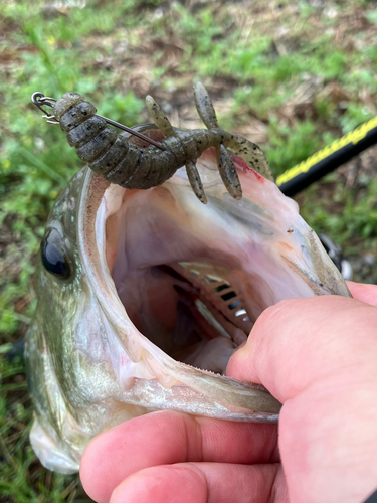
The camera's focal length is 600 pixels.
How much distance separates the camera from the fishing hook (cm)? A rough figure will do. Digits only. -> 18
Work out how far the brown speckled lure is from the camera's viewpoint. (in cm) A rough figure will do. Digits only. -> 19
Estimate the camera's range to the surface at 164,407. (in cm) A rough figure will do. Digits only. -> 21
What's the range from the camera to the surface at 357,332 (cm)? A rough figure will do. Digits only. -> 16
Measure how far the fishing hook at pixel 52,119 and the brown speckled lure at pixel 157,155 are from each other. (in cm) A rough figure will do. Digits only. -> 3
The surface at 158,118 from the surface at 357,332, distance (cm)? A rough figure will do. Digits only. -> 9
